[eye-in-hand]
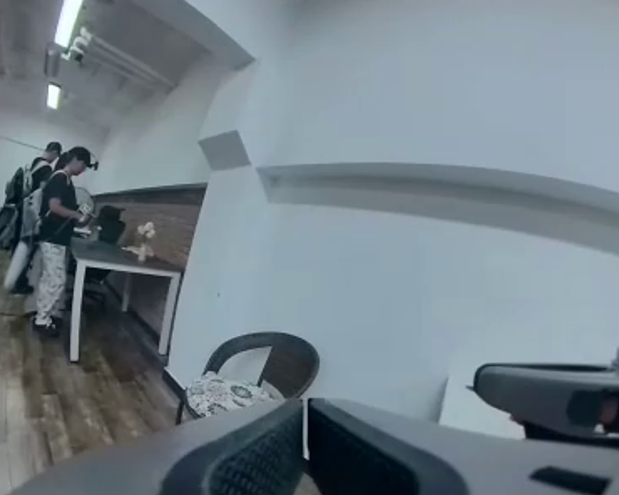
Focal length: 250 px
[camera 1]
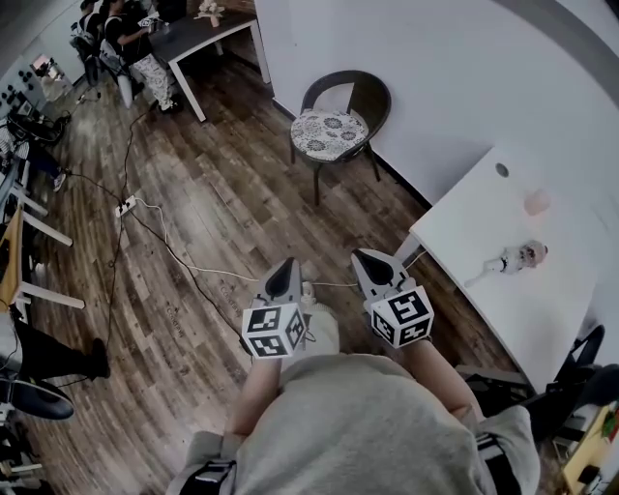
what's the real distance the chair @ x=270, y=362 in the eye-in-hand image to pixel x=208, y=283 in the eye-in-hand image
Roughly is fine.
About 0.6 m.

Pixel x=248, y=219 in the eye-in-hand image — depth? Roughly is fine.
About 1.4 m.

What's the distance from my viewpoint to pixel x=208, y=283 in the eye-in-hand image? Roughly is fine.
About 1.4 m.

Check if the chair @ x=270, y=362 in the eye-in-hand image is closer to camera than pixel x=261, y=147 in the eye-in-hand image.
Yep.

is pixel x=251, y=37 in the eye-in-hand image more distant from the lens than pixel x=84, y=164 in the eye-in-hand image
Nope.

